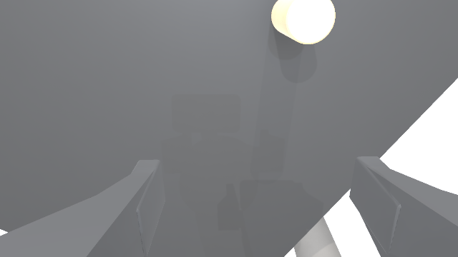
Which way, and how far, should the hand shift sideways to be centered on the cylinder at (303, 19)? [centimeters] Just about 4.7 cm to the right.
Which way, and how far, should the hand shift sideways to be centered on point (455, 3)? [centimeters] Just about 21.8 cm to the right.
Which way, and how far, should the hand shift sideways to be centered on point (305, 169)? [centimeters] Just about 8.8 cm to the right.
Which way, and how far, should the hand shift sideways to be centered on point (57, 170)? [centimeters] Just about 22.6 cm to the left.
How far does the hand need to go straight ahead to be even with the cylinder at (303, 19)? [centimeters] That'd be 14.2 cm.
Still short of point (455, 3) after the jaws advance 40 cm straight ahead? No
